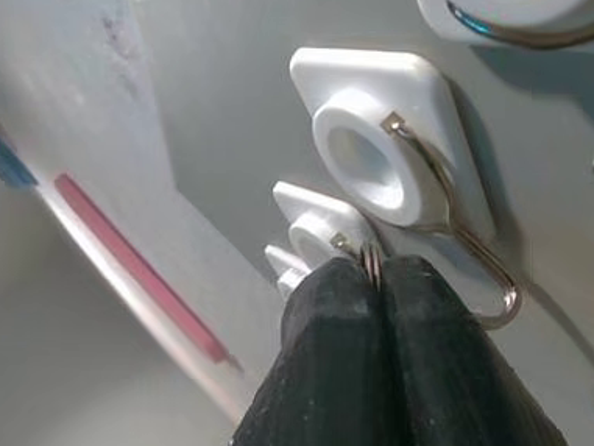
From the lens, pixel 256,298 is about 34.0 cm away.
The image puts pixel 164,130 at a depth of 25.6 cm.
The depth of pixel 551,191 is 9.8 cm.
A string stretched from pixel 543,138 to pixel 164,130 would measure 18.8 cm.
The distance separating pixel 256,298 and pixel 551,191 is roughly 25.4 cm.
